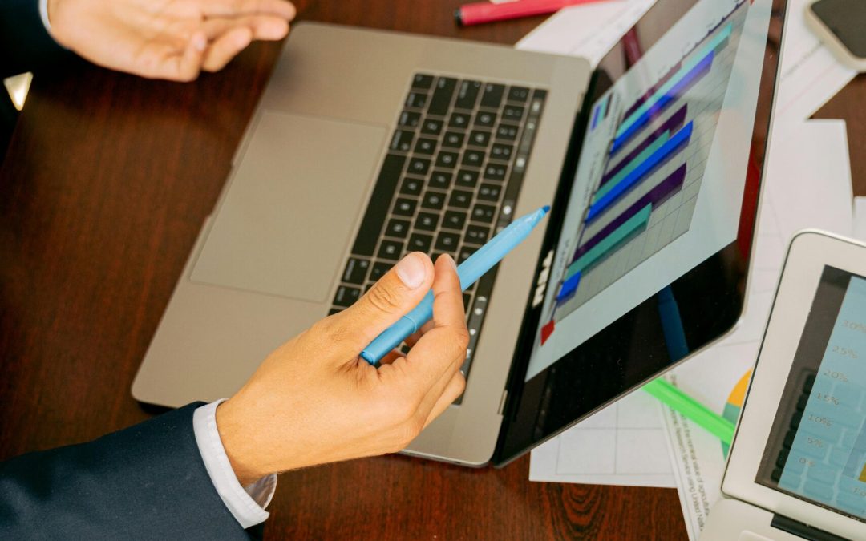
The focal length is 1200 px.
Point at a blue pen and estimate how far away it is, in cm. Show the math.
Location: (465, 280)
Endpoints: (365, 358), (548, 206)
Span in pixels = √((548 − 365)² + (358 − 206)²) = 238 px
Actual span ≈ 15.3 cm
Depth = focal length × actual span / span in pixels = 1200 × 15.3 / 238 = 77.1 cm
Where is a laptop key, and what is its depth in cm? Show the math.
Location: (378, 205)
Endpoints: (360, 255), (397, 155)
Span in pixels = √((397 − 360)² + (255 − 155)²) = 107 px
Actual span ≈ 8.6 cm
Depth = focal length × actual span / span in pixels = 1200 × 8.6 / 107 = 96.4 cm
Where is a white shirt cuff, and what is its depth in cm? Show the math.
Location: (225, 476)
Endpoints: (196, 410), (260, 521)
Span in pixels = √((260 − 196)² + (521 − 410)²) = 128 px
Actual span ≈ 8.4 cm
Depth = focal length × actual span / span in pixels = 1200 × 8.4 / 128 = 78.8 cm
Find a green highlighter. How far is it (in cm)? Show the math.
Location: (691, 409)
Endpoints: (649, 381), (733, 436)
Span in pixels = √((733 − 649)² + (436 − 381)²) = 100 px
Actual span ≈ 7.1 cm
Depth = focal length × actual span / span in pixels = 1200 × 7.1 / 100 = 85.2 cm
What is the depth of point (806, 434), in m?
0.723
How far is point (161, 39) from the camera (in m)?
1.101
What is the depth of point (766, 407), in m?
0.724
